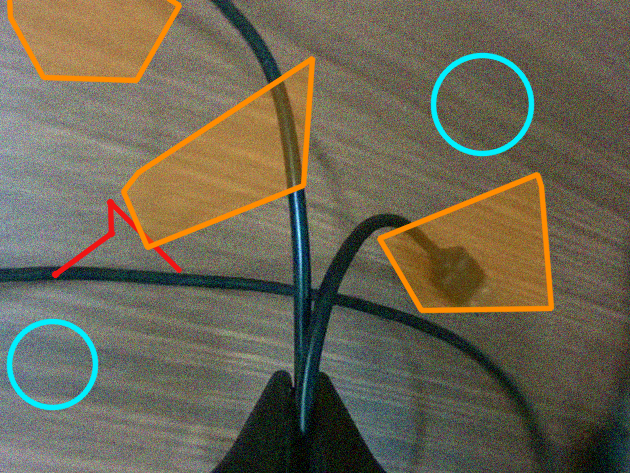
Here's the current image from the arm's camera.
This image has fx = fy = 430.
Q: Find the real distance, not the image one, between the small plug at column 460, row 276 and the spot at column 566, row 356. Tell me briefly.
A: 0.063 m or so.
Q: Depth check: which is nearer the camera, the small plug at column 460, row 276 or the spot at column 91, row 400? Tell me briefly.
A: The spot at column 91, row 400 is nearer.
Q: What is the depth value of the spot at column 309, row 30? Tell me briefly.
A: Estimated at 0.158 m.
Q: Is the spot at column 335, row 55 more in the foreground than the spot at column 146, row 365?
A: no
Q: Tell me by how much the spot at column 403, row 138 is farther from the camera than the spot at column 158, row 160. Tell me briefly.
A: It's 0.038 m farther away.
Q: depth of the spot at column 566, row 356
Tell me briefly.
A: It's about 0.176 m away.
